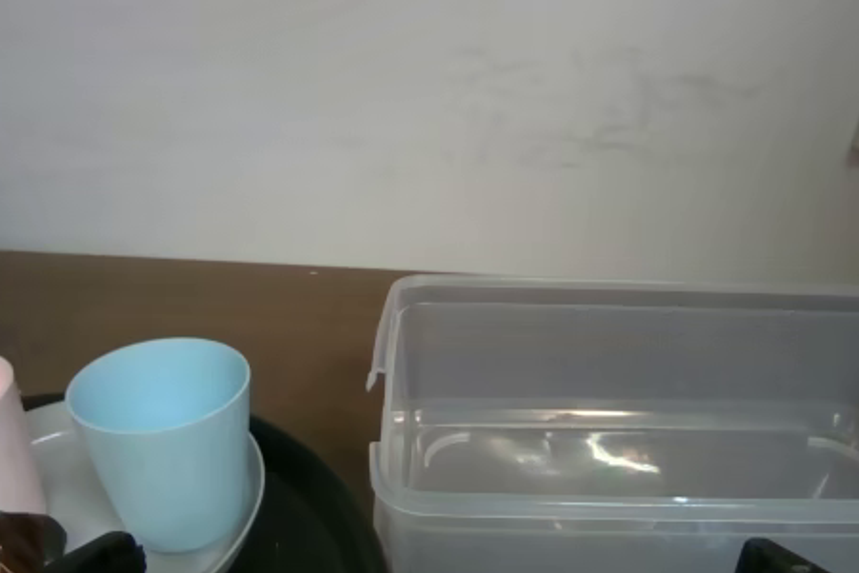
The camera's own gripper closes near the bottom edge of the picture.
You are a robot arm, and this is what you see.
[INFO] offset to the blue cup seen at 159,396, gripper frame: Left by 13.5 centimetres, down by 7.8 centimetres and forward by 18.8 centimetres
